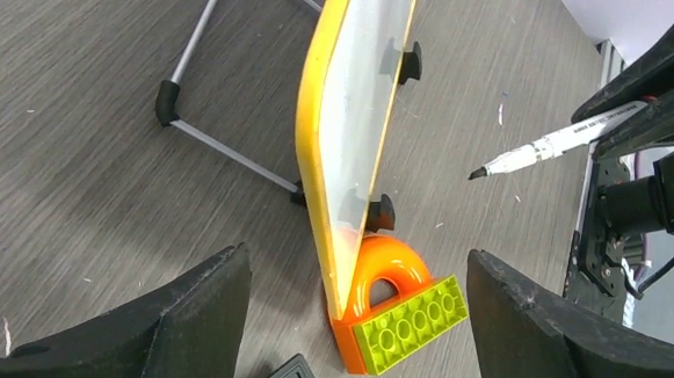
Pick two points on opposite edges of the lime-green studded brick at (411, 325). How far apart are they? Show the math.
Actual span ≈ 3.2 cm
Edges: (400, 303), (422, 345)
Apparent span = √((422 - 400)² + (345 - 303)²) = 47 px
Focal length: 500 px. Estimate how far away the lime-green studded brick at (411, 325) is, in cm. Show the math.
Depth = focal length · actual span / apparent span = 500 · 3.2 / 47 = 34.0 cm
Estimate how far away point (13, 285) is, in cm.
22.4
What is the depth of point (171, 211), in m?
0.278
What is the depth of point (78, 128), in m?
0.258
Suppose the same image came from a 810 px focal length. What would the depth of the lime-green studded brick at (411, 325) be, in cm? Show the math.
Depth = focal length · actual span / apparent span = 810 · 3.2 / 47 = 55.1 cm
